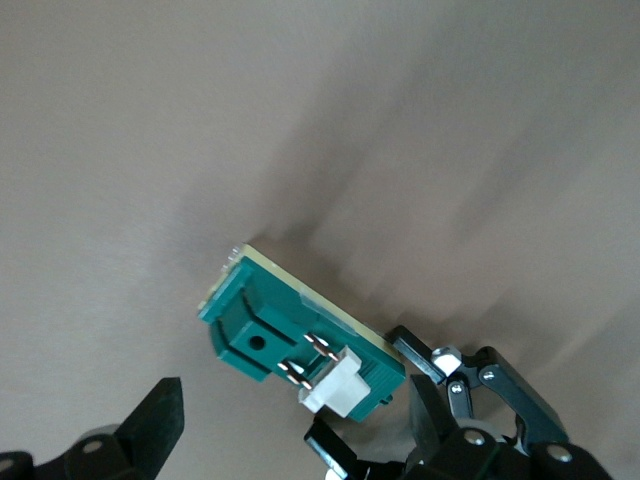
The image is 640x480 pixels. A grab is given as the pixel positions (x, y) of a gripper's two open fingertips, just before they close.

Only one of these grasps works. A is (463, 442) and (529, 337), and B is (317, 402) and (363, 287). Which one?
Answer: B

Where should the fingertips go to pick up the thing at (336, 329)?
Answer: [[326, 416], [389, 309]]

